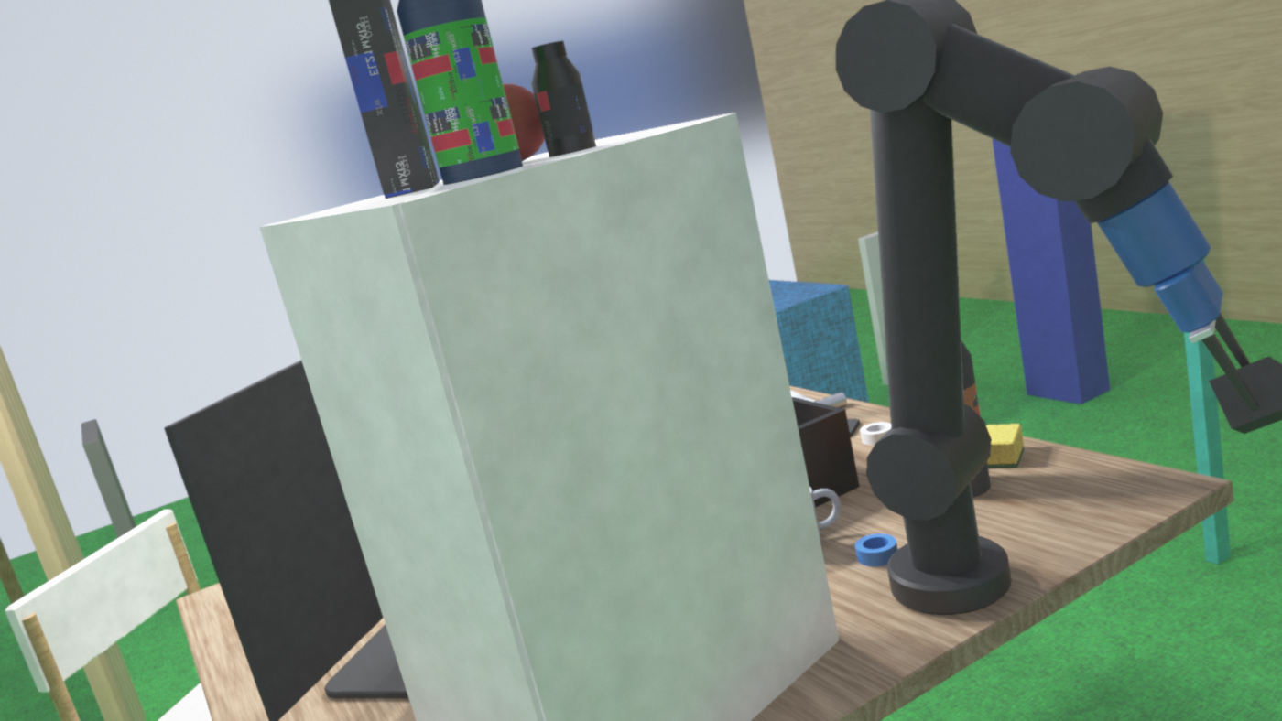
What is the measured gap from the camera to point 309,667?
1098 mm

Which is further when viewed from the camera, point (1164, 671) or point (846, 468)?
point (1164, 671)

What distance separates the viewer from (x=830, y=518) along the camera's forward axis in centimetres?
133.7

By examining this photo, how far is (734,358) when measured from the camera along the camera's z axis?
972 mm

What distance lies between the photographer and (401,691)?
118.6cm

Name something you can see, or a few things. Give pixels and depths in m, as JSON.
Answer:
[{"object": "bottle", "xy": [560, 101], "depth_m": 0.909}]

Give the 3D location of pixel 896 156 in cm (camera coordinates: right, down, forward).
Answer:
(24.7, -19.7, 99.0)

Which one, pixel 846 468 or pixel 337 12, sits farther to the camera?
pixel 846 468

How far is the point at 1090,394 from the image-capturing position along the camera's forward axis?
154.37 inches

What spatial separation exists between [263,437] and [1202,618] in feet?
7.505

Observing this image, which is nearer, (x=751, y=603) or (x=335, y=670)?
(x=751, y=603)

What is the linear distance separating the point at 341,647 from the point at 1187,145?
14.385 feet

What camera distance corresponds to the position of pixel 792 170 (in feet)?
22.402

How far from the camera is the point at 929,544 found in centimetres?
111.2

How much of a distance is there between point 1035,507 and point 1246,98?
363.3cm

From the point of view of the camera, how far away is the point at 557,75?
0.905 metres

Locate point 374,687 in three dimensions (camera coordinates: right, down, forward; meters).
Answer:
(-0.315, 0.387, 1.208)

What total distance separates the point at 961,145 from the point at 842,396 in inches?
161.70
